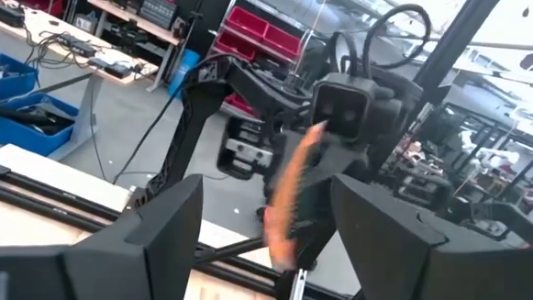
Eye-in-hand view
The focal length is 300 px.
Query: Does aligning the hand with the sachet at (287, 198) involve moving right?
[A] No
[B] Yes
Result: [B]
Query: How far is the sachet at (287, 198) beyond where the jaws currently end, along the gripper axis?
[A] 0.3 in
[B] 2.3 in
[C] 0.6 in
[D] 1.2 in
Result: [B]
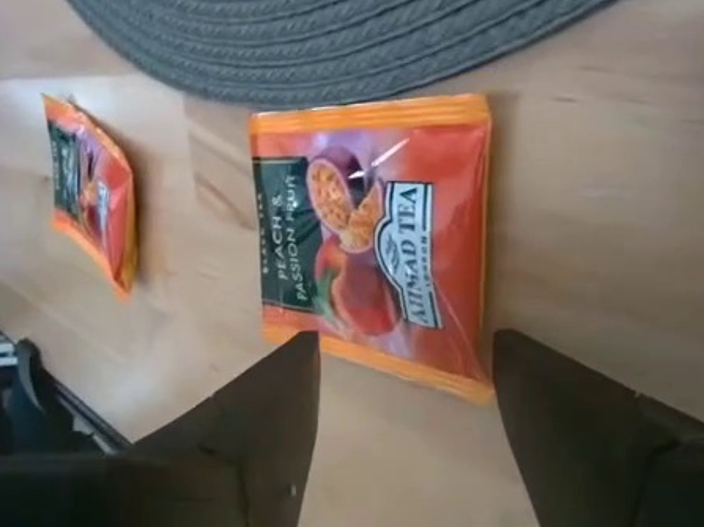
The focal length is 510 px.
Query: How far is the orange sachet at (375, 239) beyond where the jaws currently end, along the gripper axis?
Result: 0.5 in
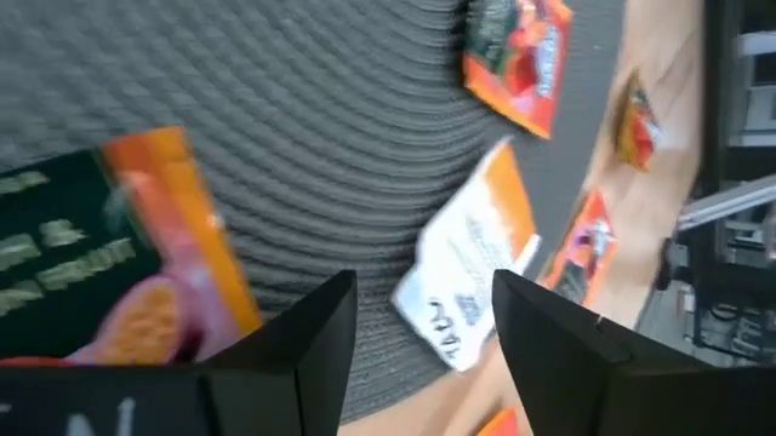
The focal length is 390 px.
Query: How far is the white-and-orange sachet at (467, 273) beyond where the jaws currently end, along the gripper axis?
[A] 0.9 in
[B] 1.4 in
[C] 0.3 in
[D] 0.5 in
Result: [B]
